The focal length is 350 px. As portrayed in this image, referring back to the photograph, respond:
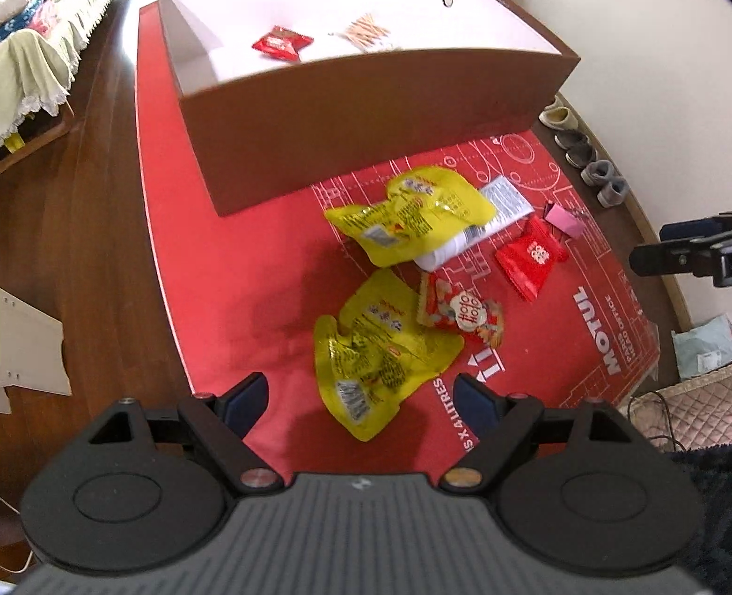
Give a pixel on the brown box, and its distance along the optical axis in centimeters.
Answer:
[368,103], 20.0 centimeters

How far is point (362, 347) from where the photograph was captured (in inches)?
8.03

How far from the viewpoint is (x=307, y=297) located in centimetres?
23.5

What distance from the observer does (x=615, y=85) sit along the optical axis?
112.4 centimetres

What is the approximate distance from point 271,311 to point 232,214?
83mm

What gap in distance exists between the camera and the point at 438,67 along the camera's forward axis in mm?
190

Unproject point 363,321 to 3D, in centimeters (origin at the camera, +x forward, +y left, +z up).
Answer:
(22.8, 0.2, -1.6)

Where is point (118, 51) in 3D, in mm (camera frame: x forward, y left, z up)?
(1141, 1316, 1307)

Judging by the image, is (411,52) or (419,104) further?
(419,104)

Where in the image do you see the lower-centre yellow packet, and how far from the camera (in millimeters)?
(377, 356), 210 millimeters

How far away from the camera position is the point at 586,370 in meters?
0.251

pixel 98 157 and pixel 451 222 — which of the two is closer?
pixel 451 222

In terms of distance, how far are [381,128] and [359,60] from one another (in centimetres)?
7.5

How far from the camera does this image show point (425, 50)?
6.71 inches

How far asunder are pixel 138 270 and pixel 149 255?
0.056 metres

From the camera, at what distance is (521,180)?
306 millimetres

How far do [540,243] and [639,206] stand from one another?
5.382 ft

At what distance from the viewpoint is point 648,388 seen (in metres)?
1.083

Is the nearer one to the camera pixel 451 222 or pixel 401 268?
pixel 451 222

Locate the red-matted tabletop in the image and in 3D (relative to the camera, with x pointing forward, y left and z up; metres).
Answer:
(284,257), at (0.241, 0.058, 0.028)
